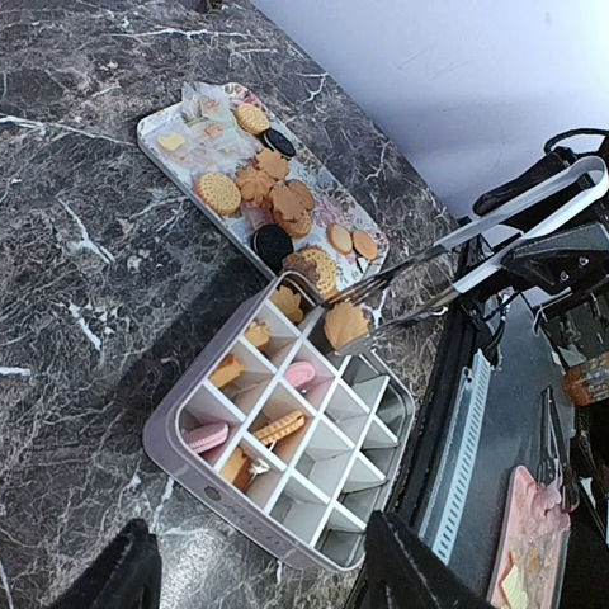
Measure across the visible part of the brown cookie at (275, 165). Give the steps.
Physical size ≈ 3.9 cm
Edge pixels: (259, 153), (287, 174)
Size in pixels = sqrt((287 - 259)^2 + (174 - 153)^2) = 35 px
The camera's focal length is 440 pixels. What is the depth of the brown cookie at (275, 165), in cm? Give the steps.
Distance = focal length * physical size / size in pixels = 440 * 3.9 / 35 = 49.0 cm
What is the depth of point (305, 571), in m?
0.310
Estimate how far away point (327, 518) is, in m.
0.284
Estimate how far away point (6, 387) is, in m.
0.247
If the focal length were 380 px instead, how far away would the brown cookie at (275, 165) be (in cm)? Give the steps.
Distance = focal length * physical size / size in pixels = 380 * 3.9 / 35 = 42.3 cm
